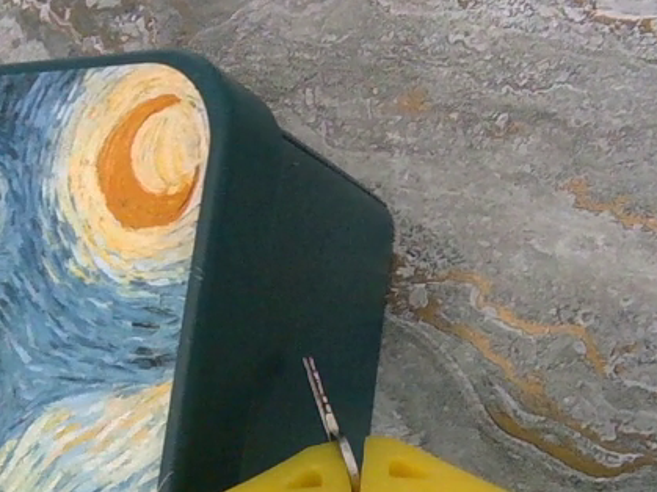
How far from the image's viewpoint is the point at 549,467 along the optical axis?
0.127 metres

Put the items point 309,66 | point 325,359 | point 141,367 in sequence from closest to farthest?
point 141,367
point 325,359
point 309,66

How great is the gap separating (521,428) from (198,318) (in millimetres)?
83

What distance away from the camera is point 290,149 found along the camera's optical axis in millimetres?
95

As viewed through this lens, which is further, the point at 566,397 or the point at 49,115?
the point at 566,397

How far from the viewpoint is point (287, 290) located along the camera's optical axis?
0.098m

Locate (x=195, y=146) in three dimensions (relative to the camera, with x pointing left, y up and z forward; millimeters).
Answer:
(18, 14, 84)

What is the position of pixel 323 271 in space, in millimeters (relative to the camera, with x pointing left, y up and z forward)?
(1, -5, 109)

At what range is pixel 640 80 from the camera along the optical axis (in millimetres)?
132

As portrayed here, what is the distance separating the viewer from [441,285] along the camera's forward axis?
0.143m

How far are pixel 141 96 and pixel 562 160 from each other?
92 millimetres

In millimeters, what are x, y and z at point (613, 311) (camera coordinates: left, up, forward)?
(-60, -14, 126)

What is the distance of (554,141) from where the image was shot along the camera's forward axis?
0.451 ft

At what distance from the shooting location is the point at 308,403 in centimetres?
10.7

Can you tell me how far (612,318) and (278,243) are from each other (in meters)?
0.076

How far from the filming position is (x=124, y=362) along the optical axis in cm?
8.3

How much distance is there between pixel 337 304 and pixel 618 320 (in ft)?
0.196

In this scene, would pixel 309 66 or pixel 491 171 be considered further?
pixel 309 66

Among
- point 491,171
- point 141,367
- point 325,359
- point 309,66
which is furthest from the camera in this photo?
point 309,66

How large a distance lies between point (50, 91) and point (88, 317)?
37 mm

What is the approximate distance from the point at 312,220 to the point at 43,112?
0.046 meters

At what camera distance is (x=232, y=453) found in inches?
3.41

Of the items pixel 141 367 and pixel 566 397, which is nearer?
pixel 141 367
